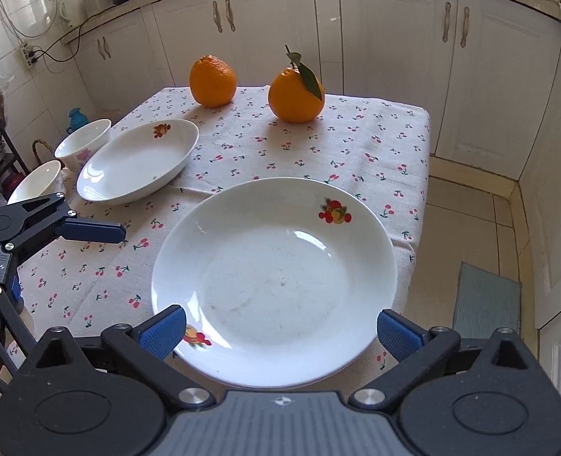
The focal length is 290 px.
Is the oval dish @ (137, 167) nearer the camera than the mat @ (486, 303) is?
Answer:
yes
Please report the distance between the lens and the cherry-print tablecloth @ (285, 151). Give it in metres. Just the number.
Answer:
0.366
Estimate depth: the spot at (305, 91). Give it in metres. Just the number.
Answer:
0.361
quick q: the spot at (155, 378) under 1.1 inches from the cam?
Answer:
no
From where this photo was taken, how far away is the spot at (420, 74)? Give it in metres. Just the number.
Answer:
0.828
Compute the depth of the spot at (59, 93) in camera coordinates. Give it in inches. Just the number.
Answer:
53.4
